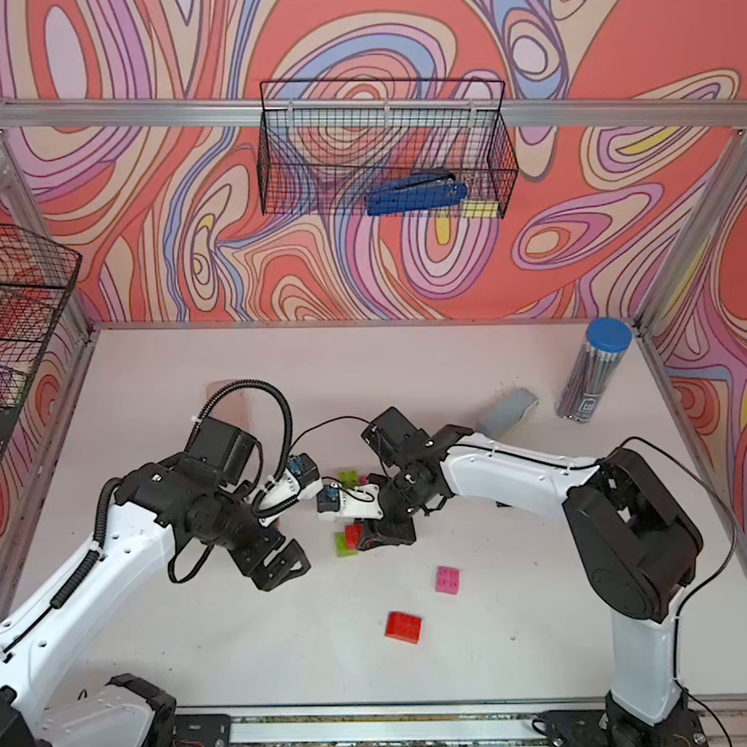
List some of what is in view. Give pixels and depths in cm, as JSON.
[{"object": "blue capped clear cylinder", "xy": [606, 340], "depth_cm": 92.7}, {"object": "red lego brick", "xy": [409, 628], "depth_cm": 83.1}, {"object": "magenta lego brick", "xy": [447, 579], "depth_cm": 87.3}]
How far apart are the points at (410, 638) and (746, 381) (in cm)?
68.4
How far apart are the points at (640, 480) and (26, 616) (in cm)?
52.7
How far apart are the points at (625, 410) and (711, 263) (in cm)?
30.2
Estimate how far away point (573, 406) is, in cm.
103.9
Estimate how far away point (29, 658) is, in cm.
42.3
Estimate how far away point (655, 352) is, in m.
1.240
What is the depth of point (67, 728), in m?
0.517
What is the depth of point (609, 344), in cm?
93.0
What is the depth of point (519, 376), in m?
1.137
